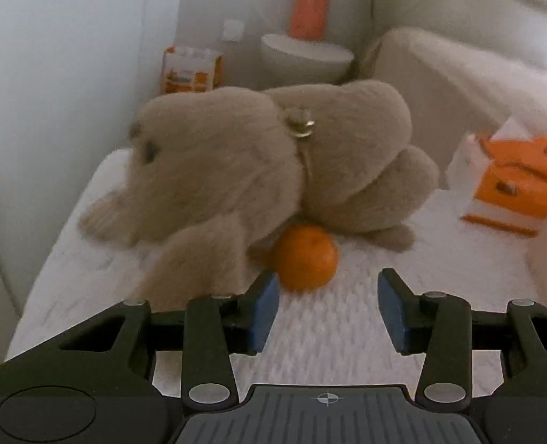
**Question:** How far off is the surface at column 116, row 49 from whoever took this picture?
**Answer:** Somewhere near 857 millimeters.

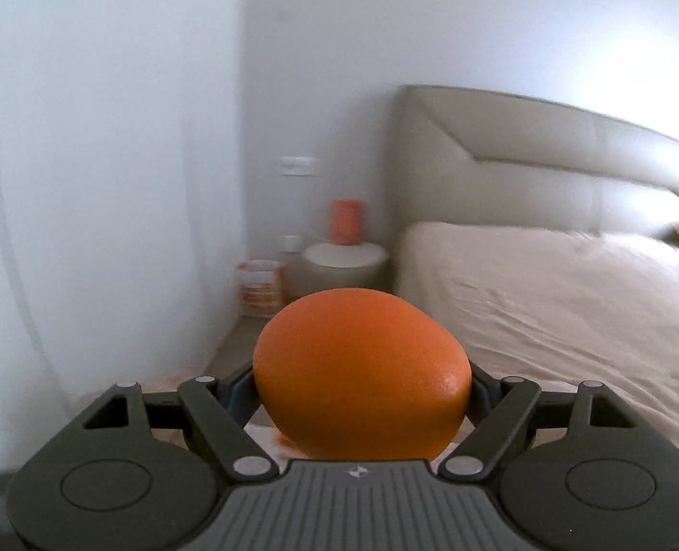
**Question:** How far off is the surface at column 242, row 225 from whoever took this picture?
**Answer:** Somewhere near 1703 millimeters.

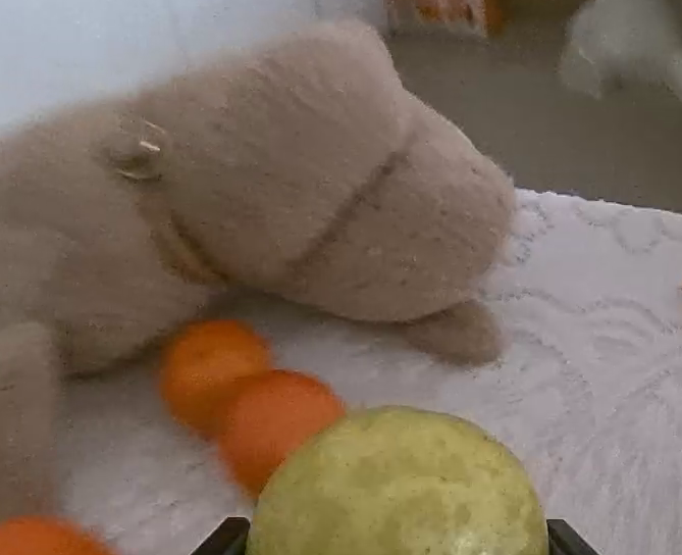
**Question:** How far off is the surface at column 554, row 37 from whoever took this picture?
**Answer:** Somewhere near 1458 millimeters.

